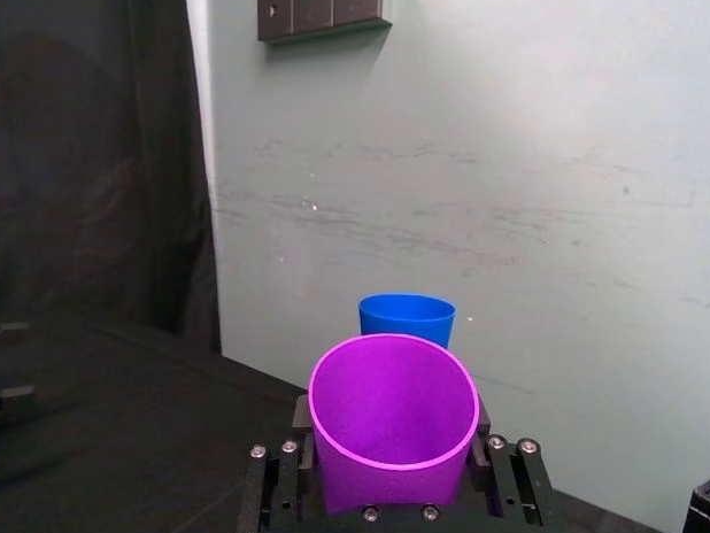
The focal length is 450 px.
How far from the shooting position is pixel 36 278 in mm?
771

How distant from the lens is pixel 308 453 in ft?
0.457

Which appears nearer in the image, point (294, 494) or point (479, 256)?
point (294, 494)

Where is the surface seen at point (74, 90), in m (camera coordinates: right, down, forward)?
(-0.477, -0.300, 0.761)

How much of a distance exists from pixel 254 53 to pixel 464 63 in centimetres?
44.7

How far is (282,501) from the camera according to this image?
122 mm

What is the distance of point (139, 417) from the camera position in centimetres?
46.9

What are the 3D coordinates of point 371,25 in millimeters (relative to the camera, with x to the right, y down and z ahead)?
(26, -377, 704)

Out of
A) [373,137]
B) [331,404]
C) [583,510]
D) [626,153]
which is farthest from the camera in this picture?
[373,137]

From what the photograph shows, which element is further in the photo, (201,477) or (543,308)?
(543,308)

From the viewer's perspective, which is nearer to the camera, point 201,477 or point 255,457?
point 255,457

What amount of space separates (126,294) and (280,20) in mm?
593

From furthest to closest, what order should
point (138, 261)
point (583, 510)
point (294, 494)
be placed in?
point (138, 261) > point (583, 510) > point (294, 494)

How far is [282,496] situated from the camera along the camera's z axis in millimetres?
124

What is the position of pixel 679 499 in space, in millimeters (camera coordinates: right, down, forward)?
(412, 296, 570)

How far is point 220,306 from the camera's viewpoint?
1.078m

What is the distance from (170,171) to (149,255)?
0.580 ft

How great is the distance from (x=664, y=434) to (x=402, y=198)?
482mm

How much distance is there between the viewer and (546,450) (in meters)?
0.662

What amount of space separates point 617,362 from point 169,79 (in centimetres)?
91.6

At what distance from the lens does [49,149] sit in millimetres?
751

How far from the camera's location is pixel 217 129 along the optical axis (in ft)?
3.219

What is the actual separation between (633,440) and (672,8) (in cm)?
52.3
